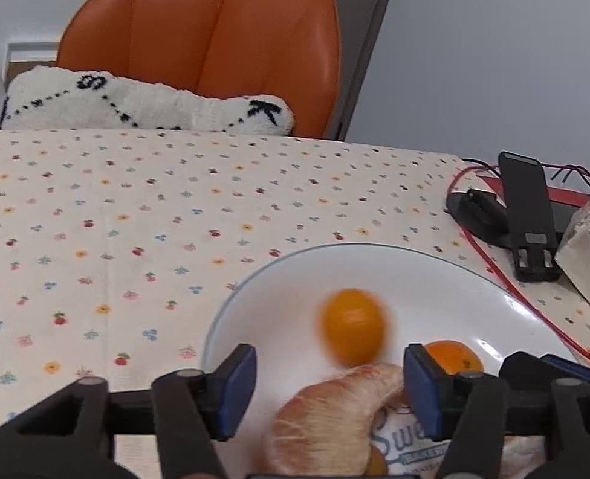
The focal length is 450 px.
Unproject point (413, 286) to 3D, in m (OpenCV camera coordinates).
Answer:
(0.070, 0.028, 0.259)

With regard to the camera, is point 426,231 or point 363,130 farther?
point 363,130

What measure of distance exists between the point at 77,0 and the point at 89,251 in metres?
1.42

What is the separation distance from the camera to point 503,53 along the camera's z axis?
1.03m

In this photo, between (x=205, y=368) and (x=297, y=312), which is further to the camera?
(x=297, y=312)

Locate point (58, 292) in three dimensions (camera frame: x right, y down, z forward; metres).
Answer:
(-0.135, 0.029, 0.229)

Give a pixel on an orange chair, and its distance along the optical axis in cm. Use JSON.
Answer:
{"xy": [210, 37], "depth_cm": 68.7}

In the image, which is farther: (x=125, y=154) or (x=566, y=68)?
(x=566, y=68)

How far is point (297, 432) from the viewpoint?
0.16 metres

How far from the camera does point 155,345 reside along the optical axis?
21.8cm

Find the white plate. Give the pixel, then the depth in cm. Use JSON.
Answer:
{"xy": [457, 272], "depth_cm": 26.0}

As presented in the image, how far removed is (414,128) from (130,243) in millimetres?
1293

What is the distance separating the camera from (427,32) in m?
1.33

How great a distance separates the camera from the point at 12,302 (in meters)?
0.21

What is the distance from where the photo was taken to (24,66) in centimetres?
126.2

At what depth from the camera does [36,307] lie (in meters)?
0.22

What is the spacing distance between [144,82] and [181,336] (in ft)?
1.96

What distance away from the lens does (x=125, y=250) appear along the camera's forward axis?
27.0 centimetres

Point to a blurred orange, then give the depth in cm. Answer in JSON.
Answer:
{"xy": [352, 327], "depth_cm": 21.8}

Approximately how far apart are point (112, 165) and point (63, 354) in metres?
0.19

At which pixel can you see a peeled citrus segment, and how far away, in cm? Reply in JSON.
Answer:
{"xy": [337, 423], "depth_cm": 16.4}
